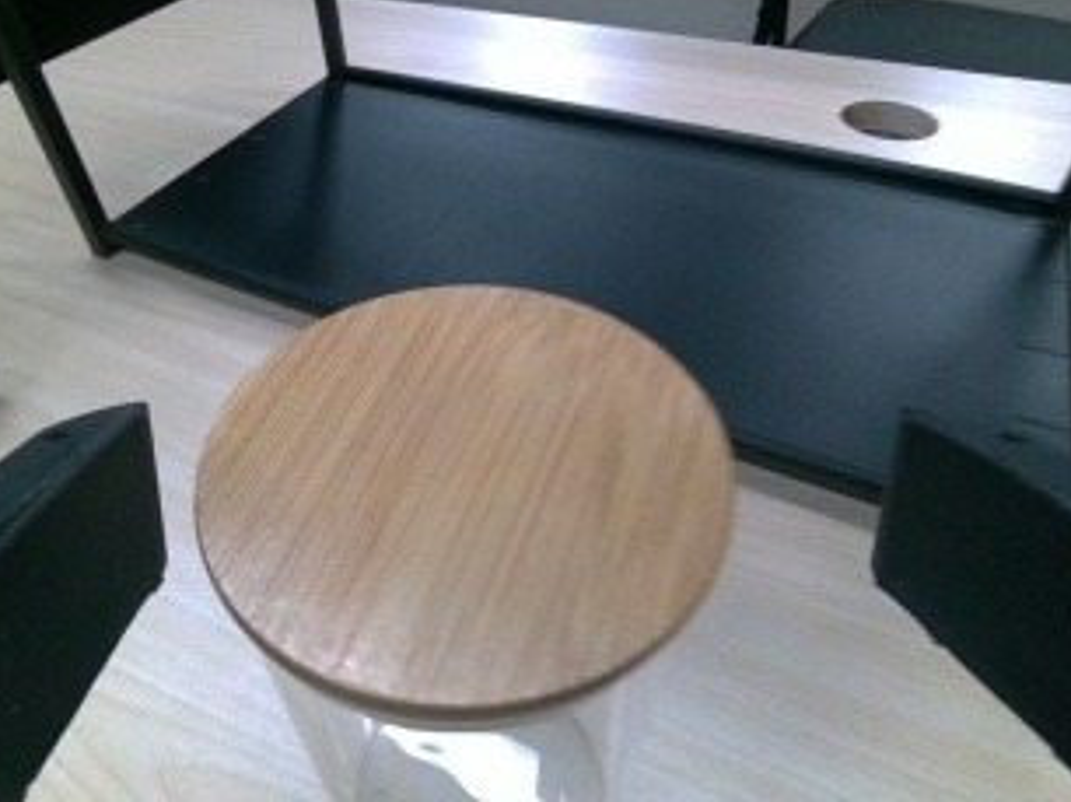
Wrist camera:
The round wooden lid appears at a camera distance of 0.095m.
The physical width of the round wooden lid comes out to 0.064m.
